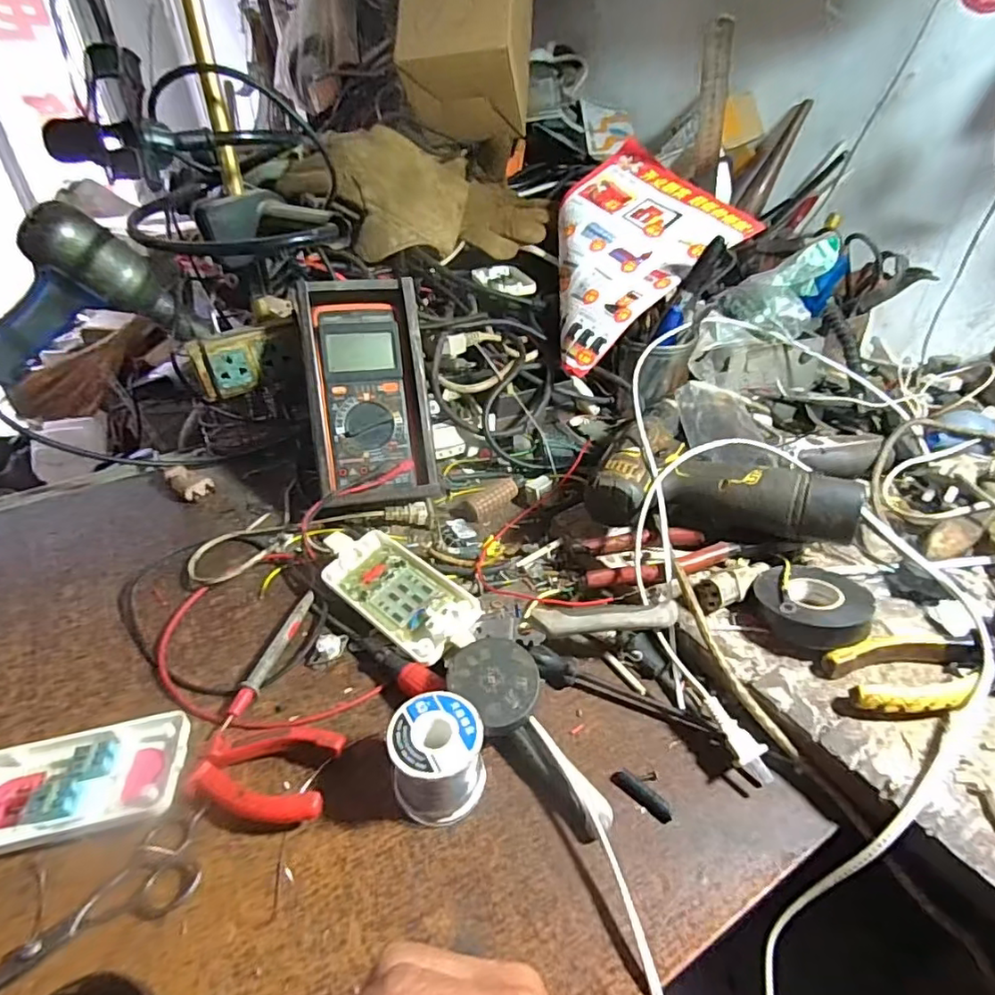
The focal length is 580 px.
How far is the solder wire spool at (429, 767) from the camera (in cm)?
33.3
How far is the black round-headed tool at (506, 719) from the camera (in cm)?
35.2
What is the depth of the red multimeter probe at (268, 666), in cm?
41.6
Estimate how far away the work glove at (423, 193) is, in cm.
71.3
